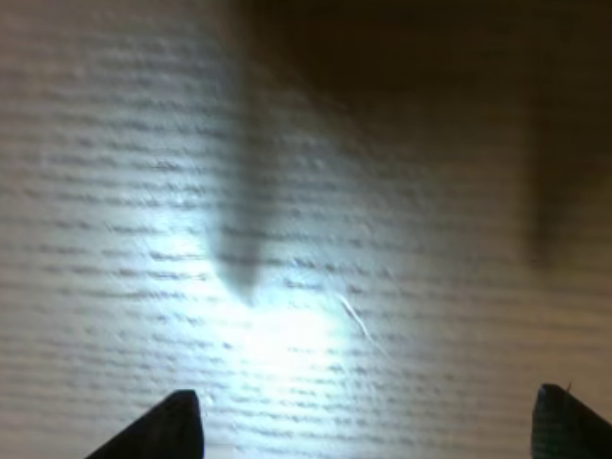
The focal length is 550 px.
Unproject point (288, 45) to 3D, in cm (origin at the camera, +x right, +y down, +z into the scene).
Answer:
(-0.3, -3.2, 9.5)

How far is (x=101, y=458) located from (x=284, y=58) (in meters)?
0.067

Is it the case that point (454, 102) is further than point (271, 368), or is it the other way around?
point (271, 368)

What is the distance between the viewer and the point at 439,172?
0.103m

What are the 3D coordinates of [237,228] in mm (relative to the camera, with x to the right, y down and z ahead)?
(-13, 0, 111)

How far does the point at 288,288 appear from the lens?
11.6cm

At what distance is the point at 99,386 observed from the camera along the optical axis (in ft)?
0.425

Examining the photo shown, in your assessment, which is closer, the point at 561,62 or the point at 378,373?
the point at 561,62

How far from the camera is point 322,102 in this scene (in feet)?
0.325

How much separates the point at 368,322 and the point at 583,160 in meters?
0.055

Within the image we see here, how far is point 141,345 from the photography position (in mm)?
124

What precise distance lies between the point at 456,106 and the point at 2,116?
0.081 metres

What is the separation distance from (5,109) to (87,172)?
0.055 feet

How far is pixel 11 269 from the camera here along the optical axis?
4.63 inches

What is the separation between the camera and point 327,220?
109mm

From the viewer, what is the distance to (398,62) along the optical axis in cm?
9.5

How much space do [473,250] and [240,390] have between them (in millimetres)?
61

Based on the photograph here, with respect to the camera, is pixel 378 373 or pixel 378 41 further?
pixel 378 373

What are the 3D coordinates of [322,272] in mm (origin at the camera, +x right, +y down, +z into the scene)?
(4, 9, 114)

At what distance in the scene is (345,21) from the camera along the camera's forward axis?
93 mm

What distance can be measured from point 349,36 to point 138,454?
7.1 cm
